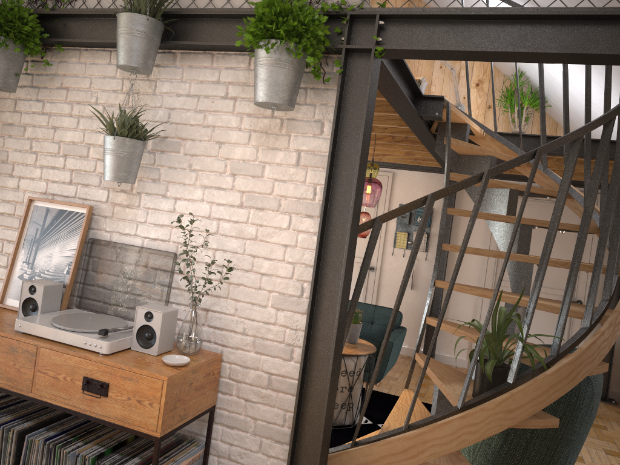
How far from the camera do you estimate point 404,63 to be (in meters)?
2.81

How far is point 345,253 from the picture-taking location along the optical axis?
2.19 metres

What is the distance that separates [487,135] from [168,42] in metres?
2.77

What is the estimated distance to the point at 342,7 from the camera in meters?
2.23

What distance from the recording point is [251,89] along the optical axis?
8.13 ft

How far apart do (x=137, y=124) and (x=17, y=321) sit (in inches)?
39.8

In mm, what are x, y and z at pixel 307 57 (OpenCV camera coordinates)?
(-11, -611, 2159)

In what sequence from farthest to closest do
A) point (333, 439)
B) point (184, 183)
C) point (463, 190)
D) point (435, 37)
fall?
point (463, 190) > point (333, 439) > point (184, 183) > point (435, 37)

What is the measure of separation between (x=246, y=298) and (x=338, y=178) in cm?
69

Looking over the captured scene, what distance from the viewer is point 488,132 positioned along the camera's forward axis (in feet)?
14.0

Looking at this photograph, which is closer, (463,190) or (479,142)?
(479,142)

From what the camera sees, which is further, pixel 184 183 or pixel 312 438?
pixel 184 183

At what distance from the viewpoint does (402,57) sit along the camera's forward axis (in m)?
2.26

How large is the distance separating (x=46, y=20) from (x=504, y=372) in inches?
115

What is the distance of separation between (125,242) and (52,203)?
1.58 ft

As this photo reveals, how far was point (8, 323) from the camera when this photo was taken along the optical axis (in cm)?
246

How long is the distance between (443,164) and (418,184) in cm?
115

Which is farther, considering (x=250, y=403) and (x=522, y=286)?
(x=522, y=286)

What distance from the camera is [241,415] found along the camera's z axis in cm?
242

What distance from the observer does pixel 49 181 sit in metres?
2.85

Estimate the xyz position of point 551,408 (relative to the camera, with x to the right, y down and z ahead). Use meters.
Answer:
(1.46, 1.20, 3.23)

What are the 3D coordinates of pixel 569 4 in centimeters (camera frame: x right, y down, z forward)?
(176, -139, 363)

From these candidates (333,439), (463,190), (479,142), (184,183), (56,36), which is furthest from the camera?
(463,190)
